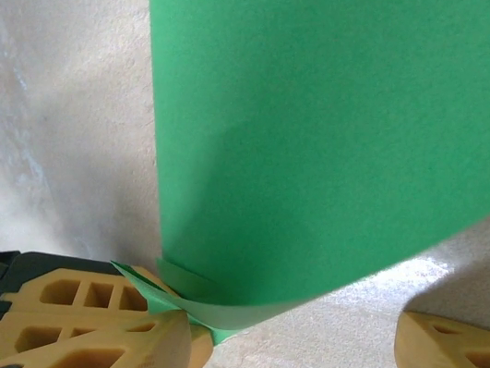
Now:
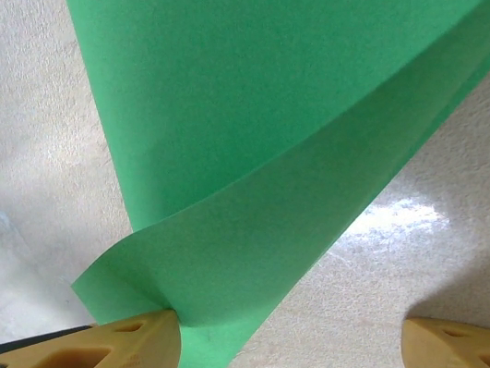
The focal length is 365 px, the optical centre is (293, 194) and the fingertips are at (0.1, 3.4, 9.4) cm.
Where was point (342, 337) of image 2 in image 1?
[337, 327]
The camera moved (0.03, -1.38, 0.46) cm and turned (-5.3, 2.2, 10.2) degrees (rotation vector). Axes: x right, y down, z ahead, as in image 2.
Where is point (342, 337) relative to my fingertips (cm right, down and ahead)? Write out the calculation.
Same point in image 1: (337, 327)
Lens distortion: small
Without the rotation = (337, 327) rotated by (5.3, -2.2, -10.2) degrees = (341, 281)
Parallax in y = 281 - 337 = -56 px
Pixels from centre = 281 - 194 = 87 px
Depth = (focal length * move down - pixels from centre * move ahead) / parallax = (365 * (-1.38) - 87 * 0.46) / (-56) = (-503.7 - 40.02) / (-56) = -543.72 / (-56) = 9.7 cm
Right of the camera = (x - centre x) * depth / focal length = (342 - 293) * 9.7 / 365 = 1.3 cm
Down from the camera = (y - centre y) * depth / focal length = (337 - 194) * 9.7 / 365 = 3.8 cm
Offset = (right, down, depth) - fingertips = (1.3, 3.8, 9.7) - (0.1, 3.4, 9.4) = (1.2, 0.4, 0.3) cm
Between the fingers? yes
